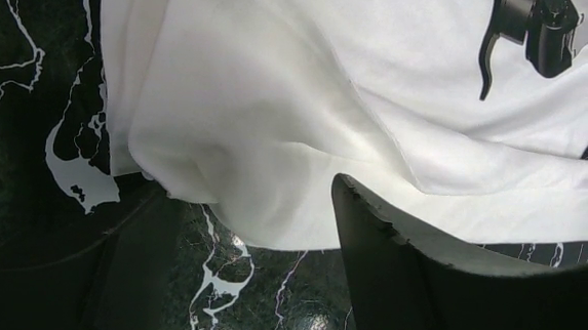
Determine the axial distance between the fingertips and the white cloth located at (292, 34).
Close to 5.0 centimeters.
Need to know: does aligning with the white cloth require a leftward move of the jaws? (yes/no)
no
